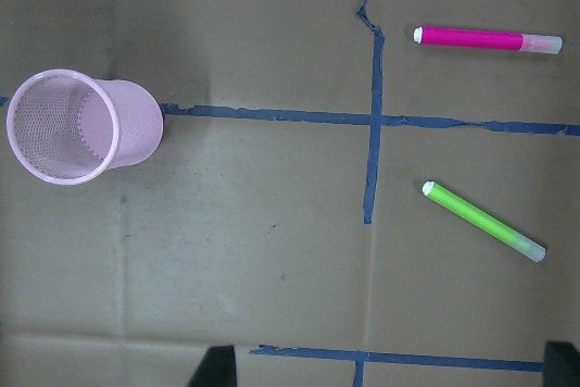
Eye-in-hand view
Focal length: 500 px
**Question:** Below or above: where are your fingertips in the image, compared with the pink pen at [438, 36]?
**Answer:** Below

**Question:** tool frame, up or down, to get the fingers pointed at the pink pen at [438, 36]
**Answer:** Up

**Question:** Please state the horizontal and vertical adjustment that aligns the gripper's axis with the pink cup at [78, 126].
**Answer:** 271 millimetres to the left and 72 millimetres up

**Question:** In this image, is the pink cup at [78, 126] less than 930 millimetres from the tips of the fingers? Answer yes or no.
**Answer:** Yes

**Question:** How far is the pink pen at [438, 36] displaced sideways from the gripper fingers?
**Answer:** 68 millimetres to the right

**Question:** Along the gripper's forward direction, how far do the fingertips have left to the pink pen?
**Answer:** 314 millimetres

